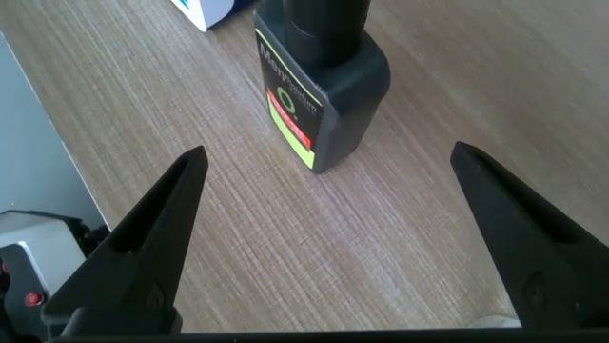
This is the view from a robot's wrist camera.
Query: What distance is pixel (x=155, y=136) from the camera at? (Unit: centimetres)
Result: approx. 22.0 cm
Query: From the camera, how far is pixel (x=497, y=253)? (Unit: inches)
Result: approx. 3.8 in
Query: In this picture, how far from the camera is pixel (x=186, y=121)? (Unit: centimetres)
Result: approx. 22.5 cm
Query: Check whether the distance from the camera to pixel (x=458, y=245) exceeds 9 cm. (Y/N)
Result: Y
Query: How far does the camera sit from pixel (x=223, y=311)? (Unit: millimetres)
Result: approx. 193 mm
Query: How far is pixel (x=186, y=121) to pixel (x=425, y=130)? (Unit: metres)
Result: approx. 0.175 m
